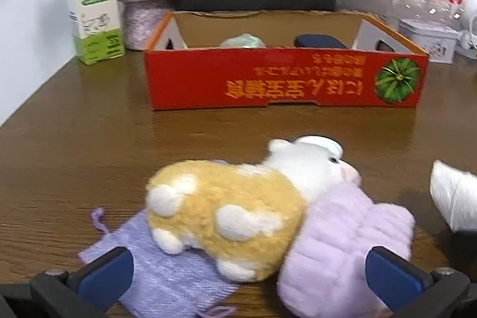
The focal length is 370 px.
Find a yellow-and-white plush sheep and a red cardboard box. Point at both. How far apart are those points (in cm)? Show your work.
Yellow-and-white plush sheep: at (246, 201), depth ≈ 18.5 cm
Red cardboard box: at (286, 80), depth ≈ 39.4 cm
Difference across the image ≈ 11.5 cm
Depth difference = 39.4 - 18.5 = 20.9 cm
Distance = sqrt(difference across the image^2 + depth difference^2) = sqrt(11.5^2 + 20.9^2) = 23.9 cm
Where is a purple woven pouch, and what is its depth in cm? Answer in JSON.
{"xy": [164, 274], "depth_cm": 20.8}
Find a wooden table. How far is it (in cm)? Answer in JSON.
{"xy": [55, 167], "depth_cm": 31.3}
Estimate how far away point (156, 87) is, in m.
0.387
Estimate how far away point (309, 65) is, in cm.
38.4
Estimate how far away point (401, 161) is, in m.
0.328
